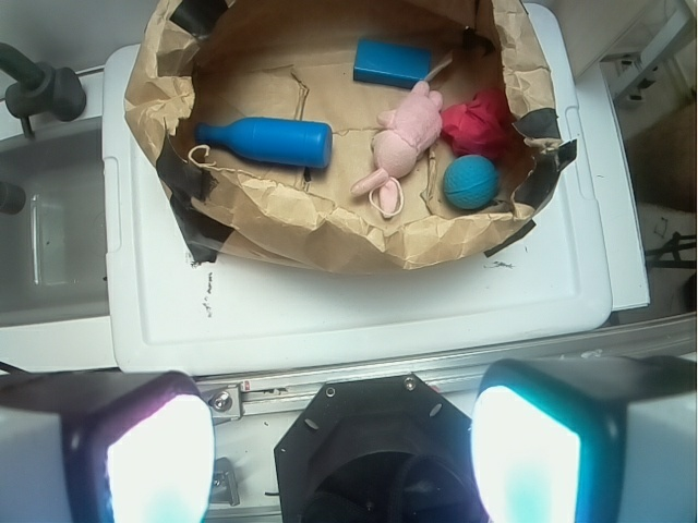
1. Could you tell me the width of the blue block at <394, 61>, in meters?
0.035 m
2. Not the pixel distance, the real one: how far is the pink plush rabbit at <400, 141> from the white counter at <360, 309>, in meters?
0.130 m
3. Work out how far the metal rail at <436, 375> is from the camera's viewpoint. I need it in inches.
10.9 in
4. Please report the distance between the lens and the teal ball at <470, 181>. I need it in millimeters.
256 mm
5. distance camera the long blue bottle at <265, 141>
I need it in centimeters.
26.9 cm
